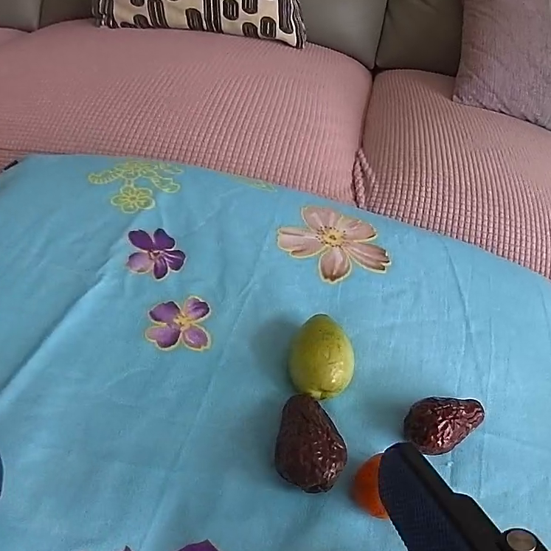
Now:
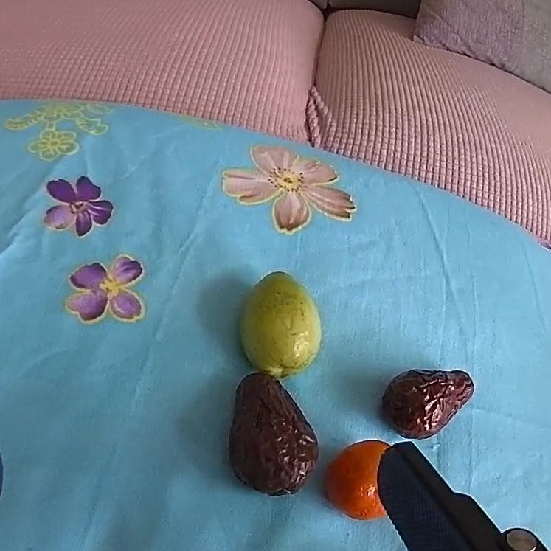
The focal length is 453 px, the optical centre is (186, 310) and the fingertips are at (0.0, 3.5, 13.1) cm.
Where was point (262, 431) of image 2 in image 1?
[302, 437]
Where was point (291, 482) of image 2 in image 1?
[323, 478]
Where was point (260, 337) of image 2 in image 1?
[304, 366]
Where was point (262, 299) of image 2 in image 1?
[306, 336]
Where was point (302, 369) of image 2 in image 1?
[337, 393]
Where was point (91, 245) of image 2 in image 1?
[167, 287]
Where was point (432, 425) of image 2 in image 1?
[444, 442]
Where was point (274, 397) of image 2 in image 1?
[313, 412]
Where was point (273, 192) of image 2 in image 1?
[319, 248]
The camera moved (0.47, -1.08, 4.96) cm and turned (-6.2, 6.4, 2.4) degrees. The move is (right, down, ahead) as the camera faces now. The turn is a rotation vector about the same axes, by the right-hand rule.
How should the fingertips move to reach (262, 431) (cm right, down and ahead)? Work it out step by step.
In image 1: (302, 437)
Lens distortion: small
With the camera's turn undone = (302, 437) rotated by (6.2, -6.4, -2.4) degrees = (251, 380)
Disparity in y = 380 - 431 = -51 px
Pixels from centre = 380 - 310 = 70 px
Depth = (focal length × move down - pixels from centre × move ahead) / disparity = (453 × (-1.08) - 70 × 4.96) / (-51) = (-489.24 - 347.2) / (-51) = -836.44 / (-51) = 16.4 cm
Right of the camera ≈ 2.9 cm
Down from the camera ≈ 4.5 cm
From the fingertips = (right, down, depth) - fingertips = (2.9, 4.5, 16.4) - (0.0, 3.5, 13.1) = (2.9, 1.0, 3.3) cm
Is that point where the fingertips would close? no
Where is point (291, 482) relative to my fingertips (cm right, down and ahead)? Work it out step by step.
In image 1: (323, 478)
Lens distortion: significant, but it mostly cancels in the depth
With the camera's turn undone = (323, 478) rotated by (6.2, -6.4, -2.4) degrees = (271, 416)
Disparity in y = 416 - 482 = -66 px
Pixels from centre = 416 - 310 = 106 px
Depth = (focal length × move down - pixels from centre × move ahead) / disparity = (453 × (-1.08) - 106 × 4.96) / (-66) = (-489.24 - 525.76) / (-66) = -1015 / (-66) = 15.4 cm
Right of the camera ≈ 3.9 cm
Down from the camera ≈ 6.3 cm
From the fingertips = (right, down, depth) - fingertips = (3.9, 6.3, 15.4) - (0.0, 3.5, 13.1) = (3.9, 2.8, 2.3) cm
Is that point where the fingertips would close? no
